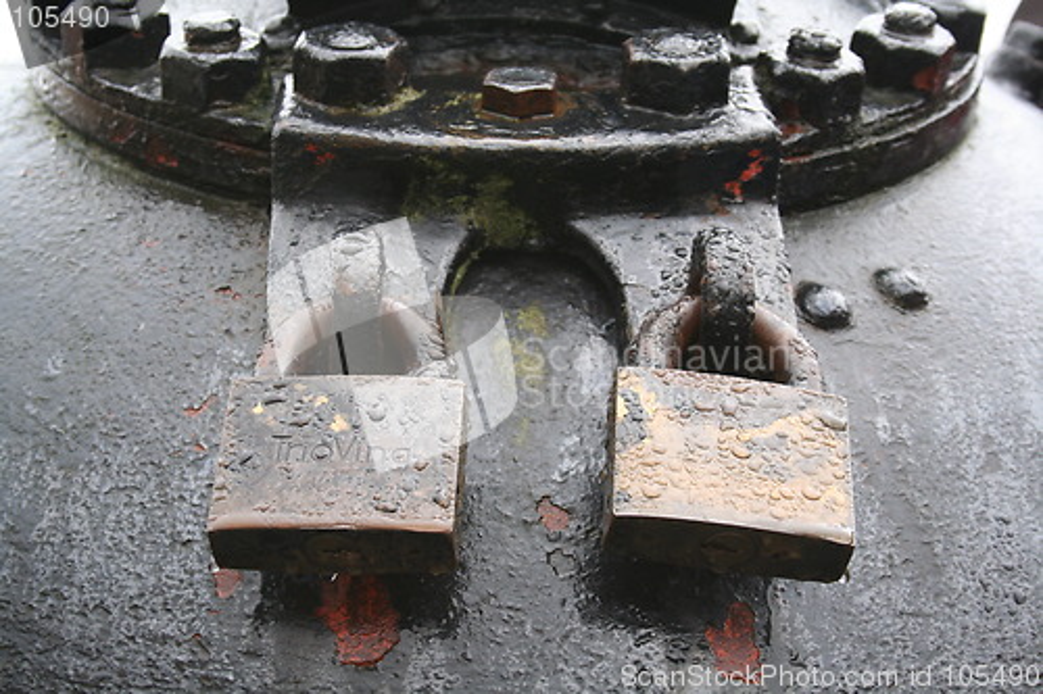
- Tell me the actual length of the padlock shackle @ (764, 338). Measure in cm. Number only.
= 4.0
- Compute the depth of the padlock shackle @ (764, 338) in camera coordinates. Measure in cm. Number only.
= 35.1
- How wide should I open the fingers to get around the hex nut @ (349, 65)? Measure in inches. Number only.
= 1.1
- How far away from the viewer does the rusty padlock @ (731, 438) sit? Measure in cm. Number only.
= 32.3
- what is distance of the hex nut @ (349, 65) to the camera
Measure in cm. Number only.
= 39.3
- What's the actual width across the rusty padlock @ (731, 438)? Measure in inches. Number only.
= 1.9
